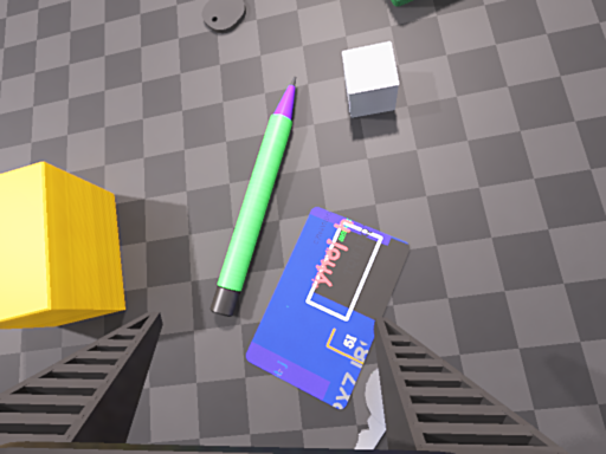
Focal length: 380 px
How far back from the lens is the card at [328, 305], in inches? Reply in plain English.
7.4 inches.

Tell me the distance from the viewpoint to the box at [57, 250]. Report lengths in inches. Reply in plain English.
6.6 inches.

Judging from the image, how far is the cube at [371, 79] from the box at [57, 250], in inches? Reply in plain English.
About 6.5 inches.

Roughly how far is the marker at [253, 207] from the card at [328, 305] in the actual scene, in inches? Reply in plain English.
Somewhere around 2.5 inches.

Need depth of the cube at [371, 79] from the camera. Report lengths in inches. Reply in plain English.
It's roughly 7.3 inches from the lens.

